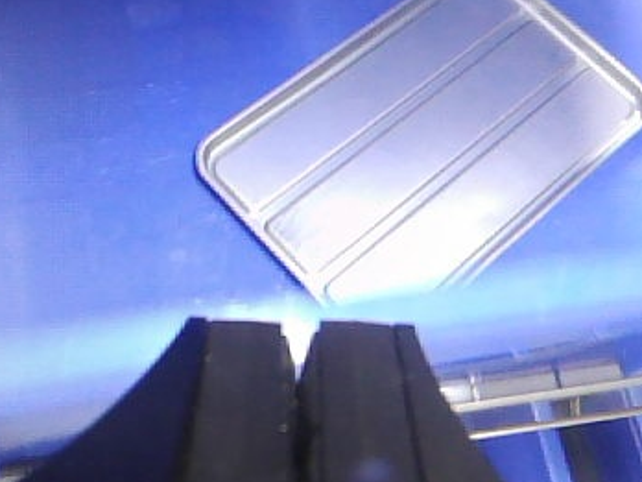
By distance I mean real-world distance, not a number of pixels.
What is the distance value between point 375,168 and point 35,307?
182mm

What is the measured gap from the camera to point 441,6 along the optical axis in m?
0.527

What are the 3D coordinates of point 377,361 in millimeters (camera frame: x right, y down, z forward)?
(7, 14, 108)

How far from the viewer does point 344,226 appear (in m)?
0.455

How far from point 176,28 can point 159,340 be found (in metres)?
0.281

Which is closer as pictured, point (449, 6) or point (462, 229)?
point (462, 229)

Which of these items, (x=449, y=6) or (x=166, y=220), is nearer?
(x=166, y=220)

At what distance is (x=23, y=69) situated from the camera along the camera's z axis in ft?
1.526

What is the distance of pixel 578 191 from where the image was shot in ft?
1.607

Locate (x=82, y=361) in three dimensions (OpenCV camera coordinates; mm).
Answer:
(-65, 33, 248)

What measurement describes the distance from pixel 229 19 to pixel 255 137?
7.9 centimetres

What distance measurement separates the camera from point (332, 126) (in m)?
0.481

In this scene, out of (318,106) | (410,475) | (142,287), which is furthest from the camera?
(318,106)

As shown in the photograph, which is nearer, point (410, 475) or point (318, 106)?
point (410, 475)

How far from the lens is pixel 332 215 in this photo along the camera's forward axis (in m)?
0.457

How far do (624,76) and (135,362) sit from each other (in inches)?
14.50

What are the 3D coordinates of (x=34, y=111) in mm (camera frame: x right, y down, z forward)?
(-146, -66, 457)

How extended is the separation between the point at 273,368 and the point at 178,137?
371 mm

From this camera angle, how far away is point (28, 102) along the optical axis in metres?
0.458

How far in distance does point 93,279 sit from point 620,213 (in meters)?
0.274

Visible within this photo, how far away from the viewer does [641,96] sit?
0.516 metres

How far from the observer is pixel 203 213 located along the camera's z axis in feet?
1.474

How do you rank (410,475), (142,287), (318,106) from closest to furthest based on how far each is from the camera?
(410,475), (142,287), (318,106)
